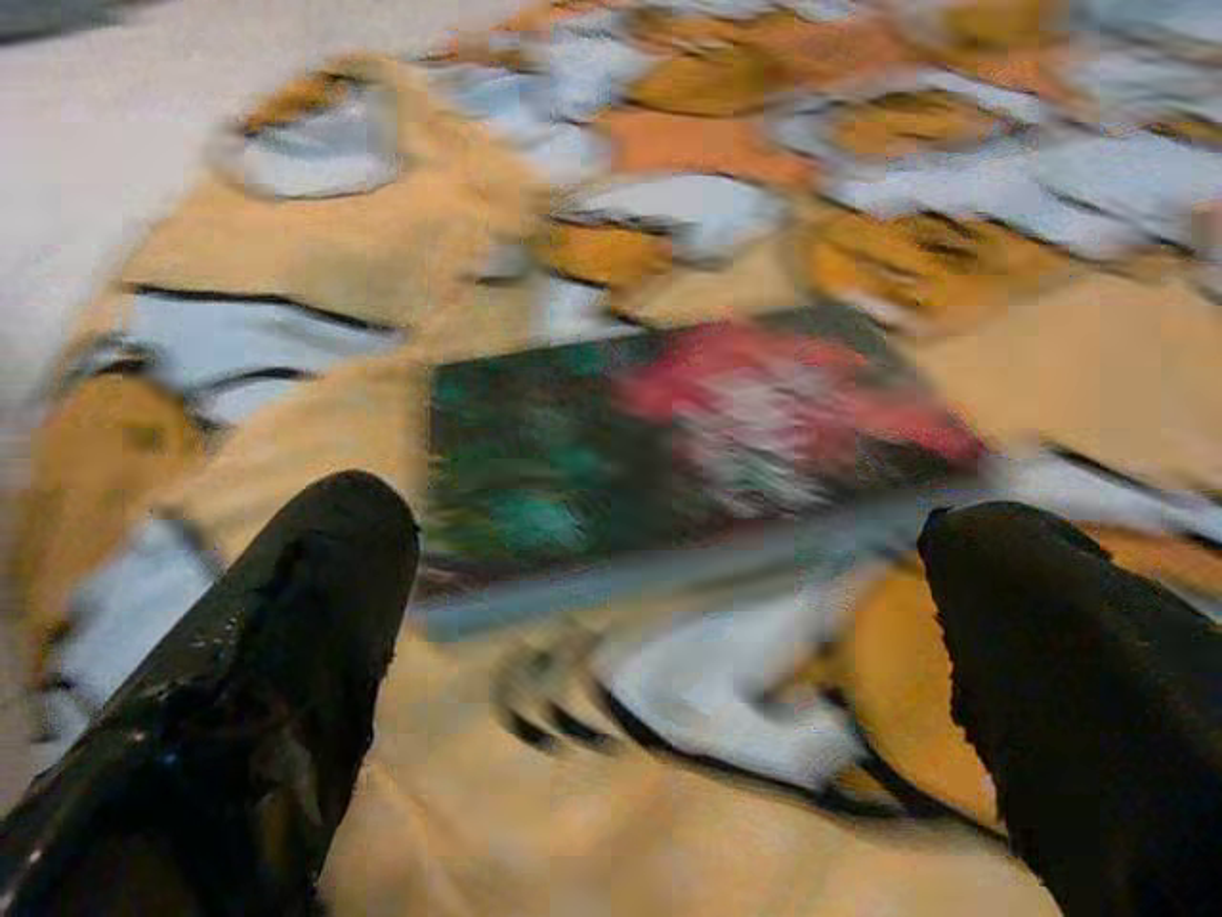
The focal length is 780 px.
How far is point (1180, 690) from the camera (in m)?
0.061
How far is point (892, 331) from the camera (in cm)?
32.6
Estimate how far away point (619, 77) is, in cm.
58.7
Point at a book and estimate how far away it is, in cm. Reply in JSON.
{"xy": [680, 457], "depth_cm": 27.4}
